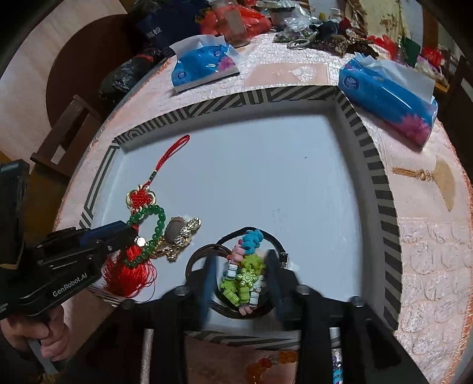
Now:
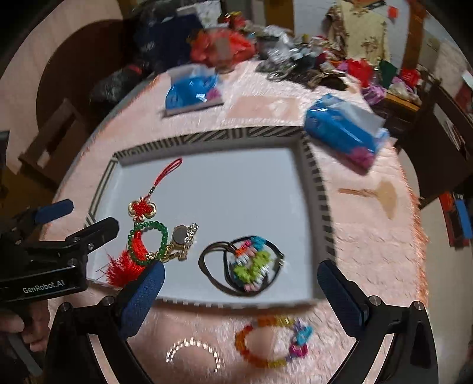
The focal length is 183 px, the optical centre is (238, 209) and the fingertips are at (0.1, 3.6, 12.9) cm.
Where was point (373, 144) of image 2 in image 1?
[426, 112]
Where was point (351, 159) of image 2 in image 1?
[401, 130]
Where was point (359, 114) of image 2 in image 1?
[404, 74]
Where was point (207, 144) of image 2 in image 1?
[219, 114]
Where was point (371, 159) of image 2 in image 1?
[426, 131]
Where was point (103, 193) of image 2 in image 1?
[101, 183]
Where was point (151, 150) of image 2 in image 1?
[153, 128]
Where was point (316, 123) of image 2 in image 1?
[353, 84]
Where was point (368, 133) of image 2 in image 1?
[419, 97]
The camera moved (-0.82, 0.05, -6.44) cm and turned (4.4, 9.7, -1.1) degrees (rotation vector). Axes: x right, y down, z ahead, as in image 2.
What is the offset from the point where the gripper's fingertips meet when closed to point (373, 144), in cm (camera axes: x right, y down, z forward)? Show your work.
Match in image 1: (426, 112)
Lens distortion: too large to triangulate
Estimated depth: about 19.1 cm
Right of the camera: about 18.9 cm
Down from the camera: about -9.0 cm
From the fingertips = (right, down, depth) - fingertips = (18.9, -9.0, 19.1) - (0.1, 3.6, 12.9) = (18.8, -12.6, 6.2) cm
Is that point where the fingertips would close? no
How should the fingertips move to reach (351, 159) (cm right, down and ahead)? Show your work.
Match in image 1: (401, 130)
Lens distortion: too large to triangulate
Estimated depth: about 22.9 cm
Right of the camera: about 17.1 cm
Down from the camera: about -7.6 cm
From the fingertips = (right, down, depth) - fingertips = (17.1, -7.6, 22.9) - (0.1, 3.6, 12.9) = (17.0, -11.2, 10.0) cm
Is that point where the fingertips would close? no
